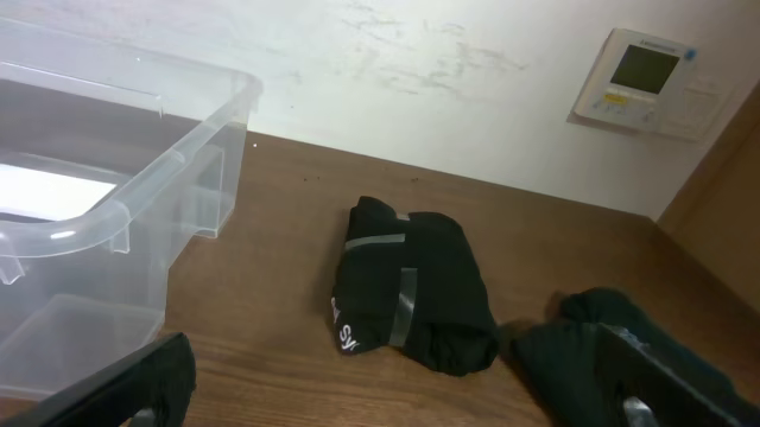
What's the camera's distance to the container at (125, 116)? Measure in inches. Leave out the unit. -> 15.4
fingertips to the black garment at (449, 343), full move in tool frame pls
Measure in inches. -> 2.1 to the right / 5.4 down / 5.8 forward
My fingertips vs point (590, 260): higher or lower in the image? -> lower
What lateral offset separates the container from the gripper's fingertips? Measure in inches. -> 10.2 to the left
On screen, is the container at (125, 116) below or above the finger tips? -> above
